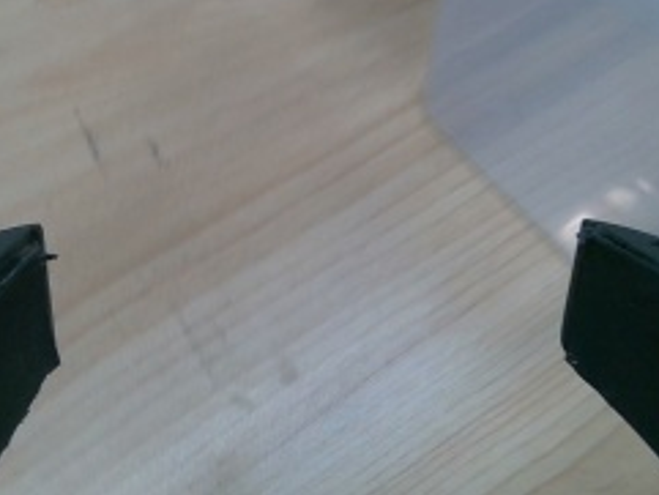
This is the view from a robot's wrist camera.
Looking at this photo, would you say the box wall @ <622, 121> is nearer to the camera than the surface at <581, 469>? no
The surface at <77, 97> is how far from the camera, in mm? Maybe 237 mm.
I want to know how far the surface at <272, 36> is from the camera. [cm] 25.3 cm from the camera.
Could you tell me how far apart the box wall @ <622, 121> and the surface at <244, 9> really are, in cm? The distance is about 16.0 cm.
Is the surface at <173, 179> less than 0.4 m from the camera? yes
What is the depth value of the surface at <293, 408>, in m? Roughly 0.182 m.
